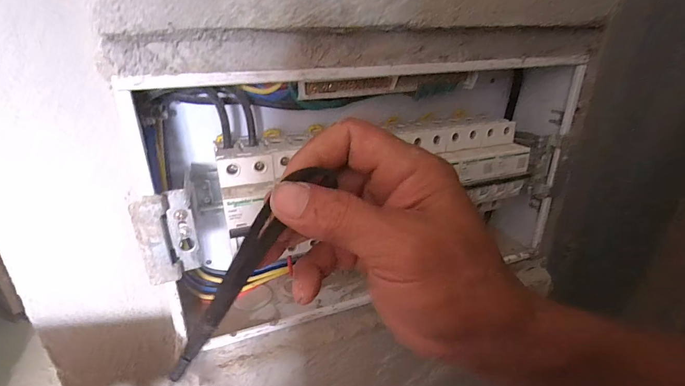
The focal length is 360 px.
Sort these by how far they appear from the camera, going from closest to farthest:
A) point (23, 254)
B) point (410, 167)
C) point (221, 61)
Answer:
point (410, 167) < point (221, 61) < point (23, 254)

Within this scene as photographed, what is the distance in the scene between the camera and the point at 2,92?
7.27 inches

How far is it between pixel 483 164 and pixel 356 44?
146 mm

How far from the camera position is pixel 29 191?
0.208m

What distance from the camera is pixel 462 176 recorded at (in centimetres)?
28.7

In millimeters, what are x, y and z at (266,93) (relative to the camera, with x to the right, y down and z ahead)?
(-53, -71, 251)

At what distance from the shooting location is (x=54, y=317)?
23.6 centimetres

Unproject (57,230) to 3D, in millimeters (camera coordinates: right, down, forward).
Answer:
(-178, 23, 222)

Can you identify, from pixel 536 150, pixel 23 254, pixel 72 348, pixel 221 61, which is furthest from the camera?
pixel 536 150

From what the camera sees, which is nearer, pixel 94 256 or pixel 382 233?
pixel 382 233

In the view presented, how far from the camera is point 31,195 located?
0.688ft

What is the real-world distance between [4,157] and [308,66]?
0.578 feet

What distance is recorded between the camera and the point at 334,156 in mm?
174

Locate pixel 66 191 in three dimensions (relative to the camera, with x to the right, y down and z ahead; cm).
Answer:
(-16.7, -0.1, 21.5)

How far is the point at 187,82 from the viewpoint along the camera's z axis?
0.625 feet

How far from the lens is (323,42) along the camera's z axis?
210mm

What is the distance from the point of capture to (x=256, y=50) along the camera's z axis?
19.8 centimetres

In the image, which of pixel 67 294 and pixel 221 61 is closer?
pixel 221 61

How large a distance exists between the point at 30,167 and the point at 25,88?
0.146 feet

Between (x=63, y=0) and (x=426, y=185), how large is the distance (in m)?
0.203

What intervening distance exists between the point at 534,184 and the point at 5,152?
0.395 meters

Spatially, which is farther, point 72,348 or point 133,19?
point 72,348

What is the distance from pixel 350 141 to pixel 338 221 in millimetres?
43
